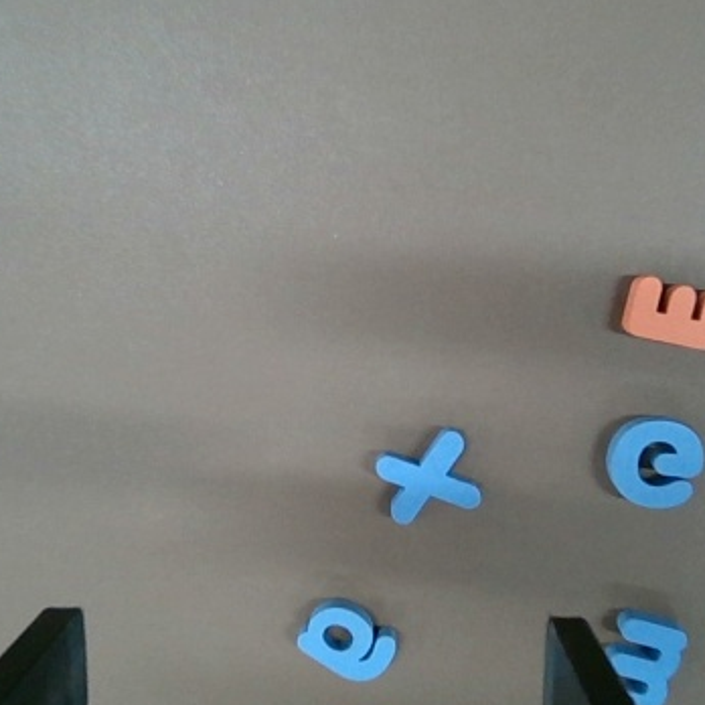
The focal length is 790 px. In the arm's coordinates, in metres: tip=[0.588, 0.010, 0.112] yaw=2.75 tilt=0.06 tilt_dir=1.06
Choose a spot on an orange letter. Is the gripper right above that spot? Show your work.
Orange letter: at (685, 319)
Where the gripper would land: (338, 482)
Error right in the picture ≈ 0.118 m
Error up in the picture ≈ 0.058 m
Picture right, in the arm's axes = (cos(yaw), sin(yaw)) = (cos(2.75), sin(2.75)) = (-0.924, 0.382)
Picture up, in the arm's axes = (-sin(yaw), cos(yaw)) = (-0.382, -0.924)
Move = error right × picture right + error up × picture up = 0.118 × (-0.924, 0.382) + 0.058 × (-0.382, -0.924) = (-0.131, -0.009) m
New position = tip + move = (0.588, 0.010) + (-0.131, -0.009) = (0.457, 0.001) m
Distance to move = √((-0.131)² + (-0.009)²) = 0.131 m
Lined up (within 0.02 m)? 0.131 ≥ 0.02, so no
